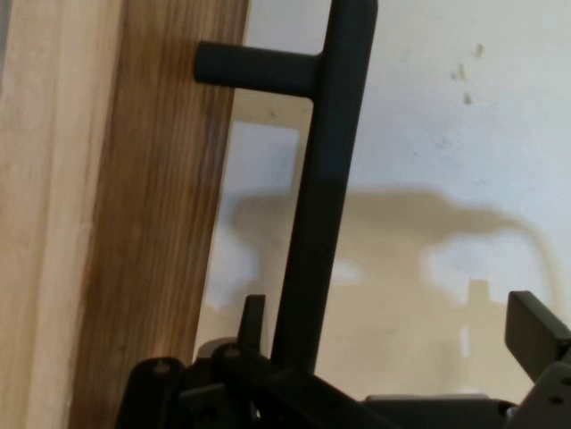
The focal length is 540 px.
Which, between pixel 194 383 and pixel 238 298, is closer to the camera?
pixel 194 383

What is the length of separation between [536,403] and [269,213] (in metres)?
0.163

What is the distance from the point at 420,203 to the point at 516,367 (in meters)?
0.080

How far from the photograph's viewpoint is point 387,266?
0.241 meters

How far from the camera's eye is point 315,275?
15.8cm

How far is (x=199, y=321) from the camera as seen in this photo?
25.5 cm

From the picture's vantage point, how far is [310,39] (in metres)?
0.248

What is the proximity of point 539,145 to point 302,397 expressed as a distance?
0.176 meters

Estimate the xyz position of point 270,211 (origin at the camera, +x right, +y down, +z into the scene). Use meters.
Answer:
(-0.007, -0.001, 0.251)

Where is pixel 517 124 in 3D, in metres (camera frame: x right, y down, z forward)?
(0.098, -0.038, 0.232)

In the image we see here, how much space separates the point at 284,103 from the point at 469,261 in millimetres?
109

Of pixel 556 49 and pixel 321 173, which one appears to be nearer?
pixel 321 173

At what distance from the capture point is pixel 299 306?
0.159m

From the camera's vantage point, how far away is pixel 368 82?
0.243 metres

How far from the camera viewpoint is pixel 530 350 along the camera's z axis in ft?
0.507

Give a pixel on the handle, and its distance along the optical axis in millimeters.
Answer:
(312, 223), 156 millimeters

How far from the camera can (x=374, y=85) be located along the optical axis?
9.56 inches

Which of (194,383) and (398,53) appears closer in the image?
(194,383)
